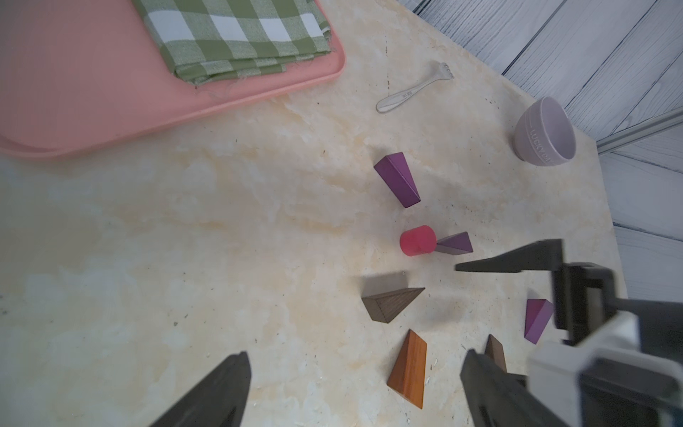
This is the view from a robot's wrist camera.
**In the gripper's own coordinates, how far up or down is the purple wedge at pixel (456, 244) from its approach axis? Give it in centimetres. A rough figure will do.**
6 cm down

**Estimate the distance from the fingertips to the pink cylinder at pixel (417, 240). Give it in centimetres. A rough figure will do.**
19 cm

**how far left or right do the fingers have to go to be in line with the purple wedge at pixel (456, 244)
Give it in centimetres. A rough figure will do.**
13 cm to the right

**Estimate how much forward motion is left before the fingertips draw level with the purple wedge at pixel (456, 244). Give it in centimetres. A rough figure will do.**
19 cm

